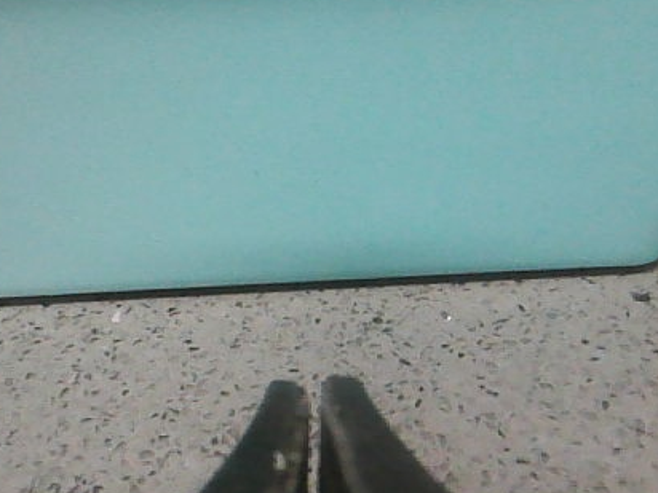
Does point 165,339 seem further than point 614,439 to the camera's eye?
Yes

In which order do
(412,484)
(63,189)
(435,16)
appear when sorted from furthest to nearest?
(63,189), (435,16), (412,484)

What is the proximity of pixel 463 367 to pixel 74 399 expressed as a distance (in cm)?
9.4

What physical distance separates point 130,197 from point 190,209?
15 millimetres

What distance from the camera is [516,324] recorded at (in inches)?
8.13

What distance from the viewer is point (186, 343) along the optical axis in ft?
0.655

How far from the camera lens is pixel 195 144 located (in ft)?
0.596

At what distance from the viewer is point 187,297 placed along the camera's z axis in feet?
0.705

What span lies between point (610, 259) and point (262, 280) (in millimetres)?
95

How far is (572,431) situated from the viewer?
0.583 ft

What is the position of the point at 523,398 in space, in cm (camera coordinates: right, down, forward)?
(4.5, 3.5, 18.6)

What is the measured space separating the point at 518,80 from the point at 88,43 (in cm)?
9.3

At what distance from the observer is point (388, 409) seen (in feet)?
0.600

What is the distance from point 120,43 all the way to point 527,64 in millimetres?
88

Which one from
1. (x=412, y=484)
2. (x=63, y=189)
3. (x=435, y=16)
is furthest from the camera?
(x=63, y=189)

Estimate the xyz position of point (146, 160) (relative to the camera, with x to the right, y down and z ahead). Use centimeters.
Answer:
(-4.3, -2.0, 18.3)

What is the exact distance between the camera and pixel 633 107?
7.24 inches

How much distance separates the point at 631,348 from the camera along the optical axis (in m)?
0.200

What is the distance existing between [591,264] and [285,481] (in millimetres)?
158

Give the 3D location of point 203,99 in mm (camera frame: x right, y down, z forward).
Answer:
(-28, -33, 174)

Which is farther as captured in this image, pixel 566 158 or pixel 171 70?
pixel 566 158

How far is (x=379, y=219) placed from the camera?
0.201m
